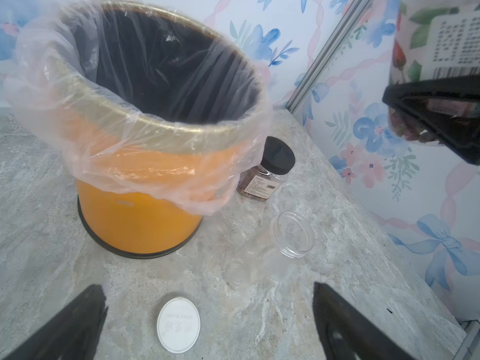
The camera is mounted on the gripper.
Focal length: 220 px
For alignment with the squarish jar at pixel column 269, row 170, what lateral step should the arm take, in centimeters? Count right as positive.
11.8
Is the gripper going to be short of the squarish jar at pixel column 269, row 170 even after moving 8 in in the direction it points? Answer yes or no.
Yes.
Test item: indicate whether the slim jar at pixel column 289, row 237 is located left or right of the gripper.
right
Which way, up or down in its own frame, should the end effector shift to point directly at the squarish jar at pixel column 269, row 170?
down
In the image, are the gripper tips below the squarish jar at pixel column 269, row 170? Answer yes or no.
Yes.
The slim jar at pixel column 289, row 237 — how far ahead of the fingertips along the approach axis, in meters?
0.137
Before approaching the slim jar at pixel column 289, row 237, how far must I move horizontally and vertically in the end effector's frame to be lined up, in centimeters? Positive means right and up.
9.7, -9.9
